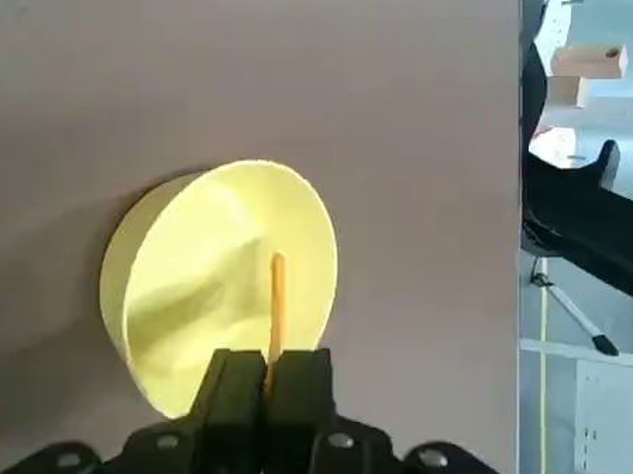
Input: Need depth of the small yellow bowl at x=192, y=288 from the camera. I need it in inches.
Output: around 10.7 inches
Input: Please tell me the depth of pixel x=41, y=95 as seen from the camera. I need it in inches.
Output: around 8.1 inches
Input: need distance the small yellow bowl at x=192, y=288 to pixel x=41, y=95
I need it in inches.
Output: around 4.5 inches
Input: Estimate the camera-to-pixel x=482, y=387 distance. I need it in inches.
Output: around 22.2 inches
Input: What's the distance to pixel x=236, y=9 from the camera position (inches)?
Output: around 10.4 inches
